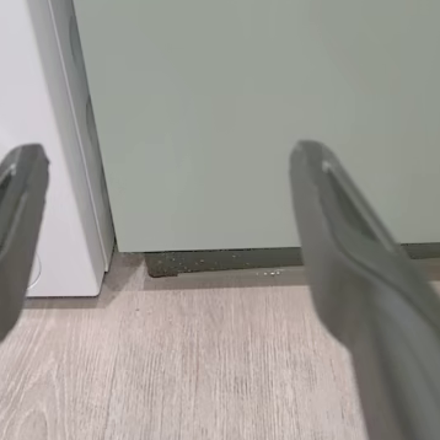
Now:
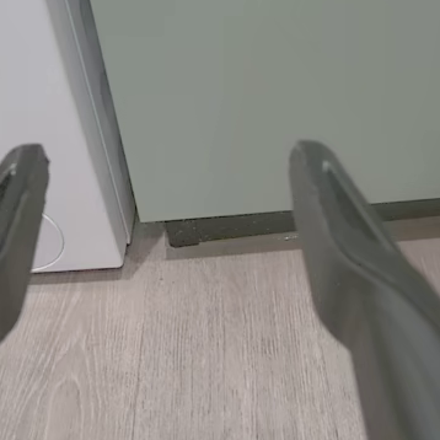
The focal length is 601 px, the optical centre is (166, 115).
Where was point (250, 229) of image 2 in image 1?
[229, 263]
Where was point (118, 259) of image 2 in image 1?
[95, 287]
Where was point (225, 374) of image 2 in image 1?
[196, 412]
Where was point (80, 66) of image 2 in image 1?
[65, 95]
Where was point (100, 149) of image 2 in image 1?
[81, 177]
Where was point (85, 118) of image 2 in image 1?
[68, 146]
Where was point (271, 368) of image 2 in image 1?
[242, 408]
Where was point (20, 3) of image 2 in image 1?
[8, 29]
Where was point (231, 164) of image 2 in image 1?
[213, 199]
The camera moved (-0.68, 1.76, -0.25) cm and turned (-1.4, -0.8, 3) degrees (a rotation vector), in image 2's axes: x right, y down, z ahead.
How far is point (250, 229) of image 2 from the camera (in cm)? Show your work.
Match in image 1: (229, 263)
Lens distortion: small
With the camera's turn undone = (229, 263) rotated by (1.4, 0.8, -3) degrees = (244, 244)
Disparity in y = 244 − 229 = 15 px
Pixels from centre = 244 − 115 = 129 px
Depth = (focal length × move down − pixels from centre × move ahead) ÷ disparity = (601 × 1.76 − 129 × (-0.25)) ÷ 15 = (1057.76 − (-32.25)) ÷ 15 = 1090.01 ÷ 15 = 72.7 cm
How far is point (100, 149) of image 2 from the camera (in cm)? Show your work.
Match in image 1: (81, 177)
Lens distortion: small
With the camera's turn undone = (81, 177) rotated by (1.4, 0.8, -3) degrees = (93, 166)
Disparity in y = 166 − 149 = 17 px
Pixels from centre = 166 − 115 = 51 px
Depth = (focal length × move down − pixels from centre × move ahead) ÷ disparity = (601 × 1.76 − 51 × (-0.25)) ÷ 17 = (1057.76 − (-12.75)) ÷ 17 = 1070.51 ÷ 17 = 63.0 cm
